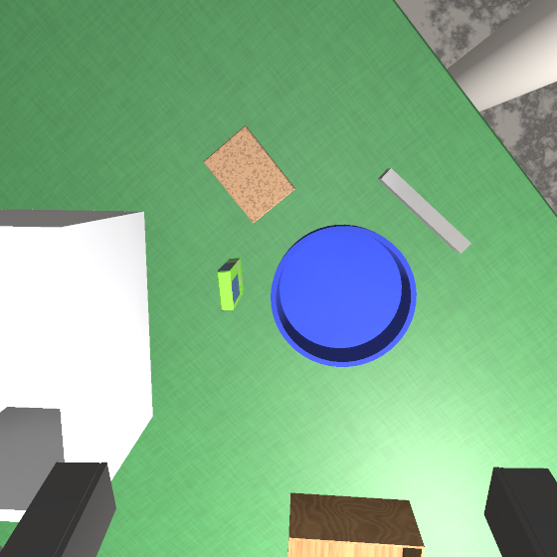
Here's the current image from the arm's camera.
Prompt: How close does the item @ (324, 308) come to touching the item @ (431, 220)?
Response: around 1.1 inches

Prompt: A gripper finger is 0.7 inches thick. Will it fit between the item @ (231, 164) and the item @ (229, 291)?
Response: yes

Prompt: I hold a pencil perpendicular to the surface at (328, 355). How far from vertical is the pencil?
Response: around 87 deg

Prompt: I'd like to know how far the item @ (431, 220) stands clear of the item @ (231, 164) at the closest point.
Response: around 2.4 inches

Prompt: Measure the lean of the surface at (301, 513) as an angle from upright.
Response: around 0 deg

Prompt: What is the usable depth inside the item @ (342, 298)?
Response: around 1.0 inches

